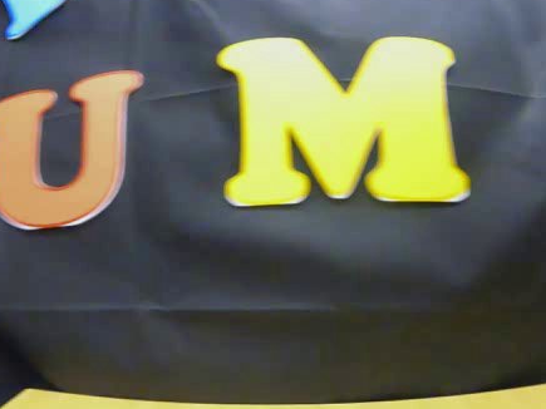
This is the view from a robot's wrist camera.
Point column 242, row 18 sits 23.1 inches from the camera.
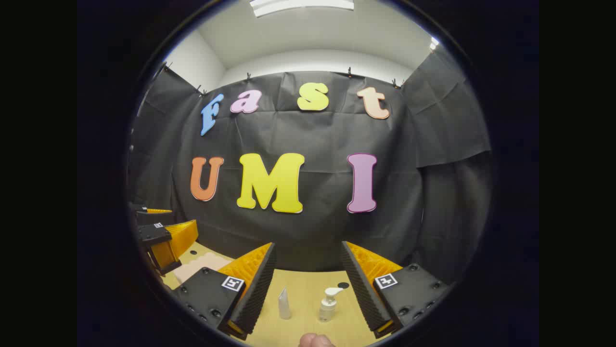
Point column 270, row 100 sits 36.0 inches from the camera.
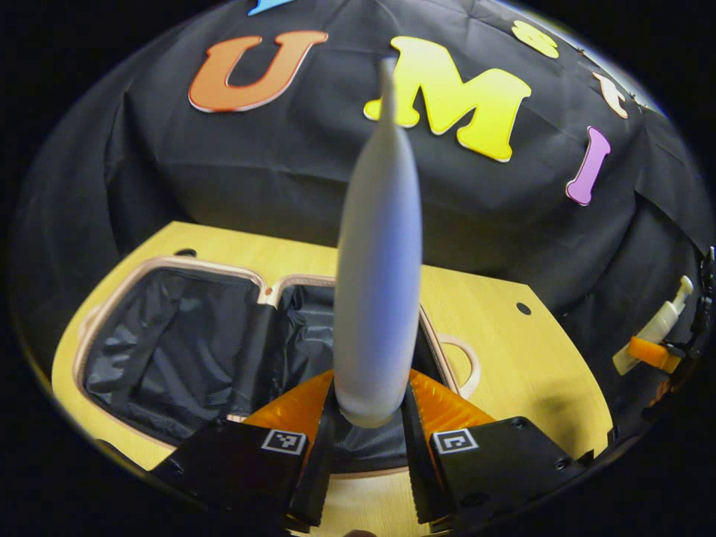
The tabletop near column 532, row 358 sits 14.4 inches from the camera.
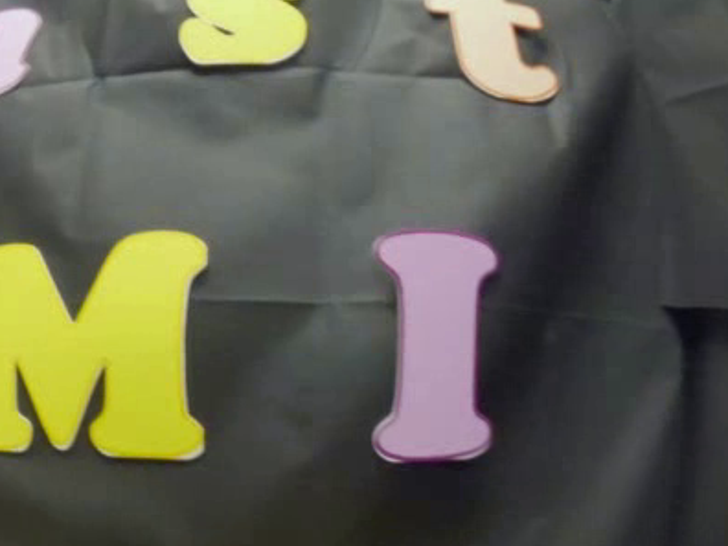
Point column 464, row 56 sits 37.9 inches from the camera.
